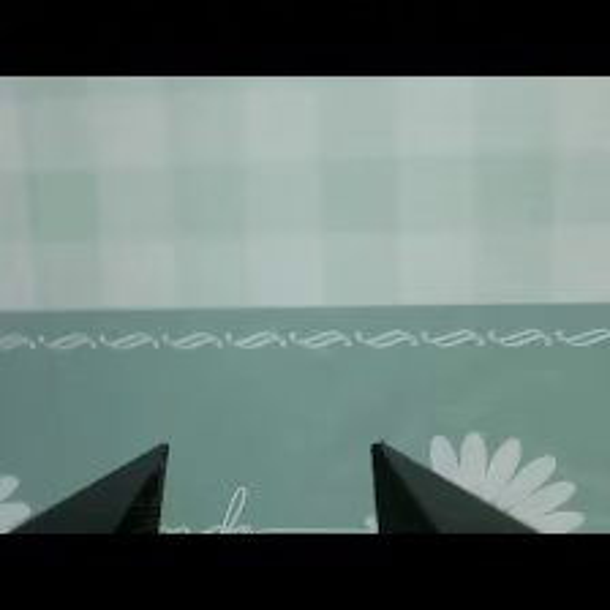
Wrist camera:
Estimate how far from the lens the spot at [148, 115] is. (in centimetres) 33.6 centimetres from the camera.
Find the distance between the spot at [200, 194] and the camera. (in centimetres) 34.0 centimetres.
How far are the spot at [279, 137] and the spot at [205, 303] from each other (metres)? About 0.098 metres, straight-line.
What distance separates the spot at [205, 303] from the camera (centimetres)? That's 34.9 centimetres.
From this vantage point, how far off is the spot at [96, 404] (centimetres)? The depth is 36.1 centimetres.
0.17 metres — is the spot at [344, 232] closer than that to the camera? no
